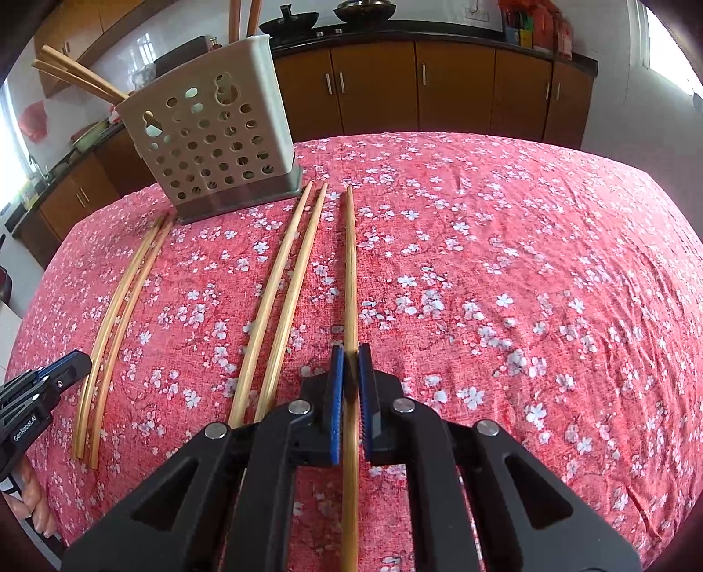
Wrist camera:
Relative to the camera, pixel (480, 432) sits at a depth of 6.3 centimeters.
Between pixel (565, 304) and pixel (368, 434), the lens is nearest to pixel (368, 434).
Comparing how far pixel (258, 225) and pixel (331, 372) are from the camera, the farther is pixel (258, 225).
